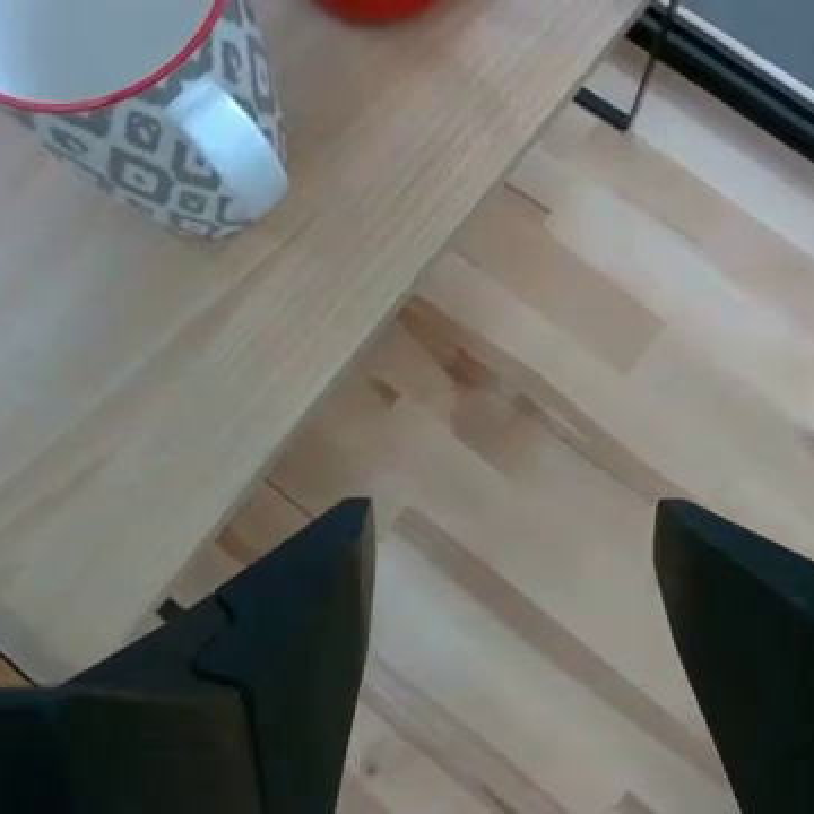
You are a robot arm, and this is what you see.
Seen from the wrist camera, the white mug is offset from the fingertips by 9.8 centimeters left.
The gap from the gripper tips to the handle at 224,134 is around 15.4 centimeters.
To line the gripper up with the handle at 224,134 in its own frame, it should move 7.8 centimeters left and 5.6 centimeters up.
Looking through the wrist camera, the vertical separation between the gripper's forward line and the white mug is 7.0 centimeters up.
